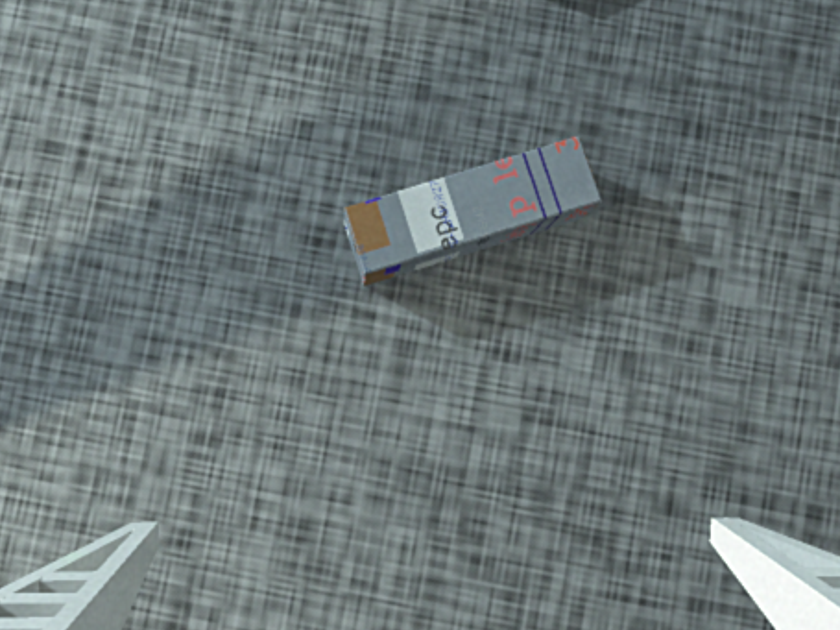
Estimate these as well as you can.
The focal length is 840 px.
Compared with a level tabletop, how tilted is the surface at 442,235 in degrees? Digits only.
0
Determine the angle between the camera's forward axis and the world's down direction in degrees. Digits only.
8
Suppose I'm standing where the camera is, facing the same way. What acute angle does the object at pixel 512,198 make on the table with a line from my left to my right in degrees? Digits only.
18
